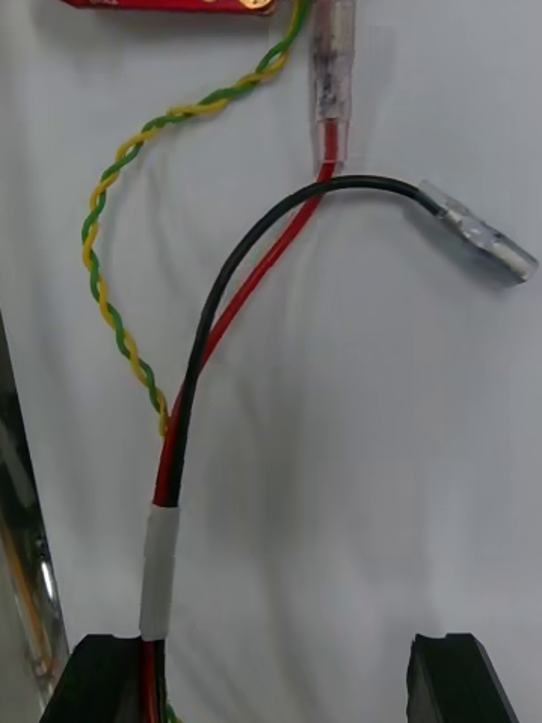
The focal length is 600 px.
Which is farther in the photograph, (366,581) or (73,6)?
(366,581)

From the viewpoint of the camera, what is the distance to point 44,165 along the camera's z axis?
0.104 m

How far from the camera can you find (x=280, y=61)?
95 millimetres

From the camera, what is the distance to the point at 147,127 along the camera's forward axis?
0.100 m

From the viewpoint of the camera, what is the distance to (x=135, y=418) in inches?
4.50

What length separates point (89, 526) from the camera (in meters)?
0.122

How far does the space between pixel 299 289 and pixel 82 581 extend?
0.077m

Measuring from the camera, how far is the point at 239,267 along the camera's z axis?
0.341 feet

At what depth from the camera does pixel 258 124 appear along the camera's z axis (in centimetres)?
9.8

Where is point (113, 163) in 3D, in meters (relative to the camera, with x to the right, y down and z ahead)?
(-0.027, -0.034, 0.103)

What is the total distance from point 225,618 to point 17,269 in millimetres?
80

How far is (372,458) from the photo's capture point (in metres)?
0.110

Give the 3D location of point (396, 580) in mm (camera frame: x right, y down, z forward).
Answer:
(25, 43, 116)

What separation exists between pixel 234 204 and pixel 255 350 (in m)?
0.026

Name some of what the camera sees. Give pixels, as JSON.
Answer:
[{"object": "yellow-green twisted strand", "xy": [117, 322]}]

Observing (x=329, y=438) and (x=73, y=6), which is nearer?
(x=73, y=6)

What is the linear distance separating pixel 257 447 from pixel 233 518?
0.016 meters
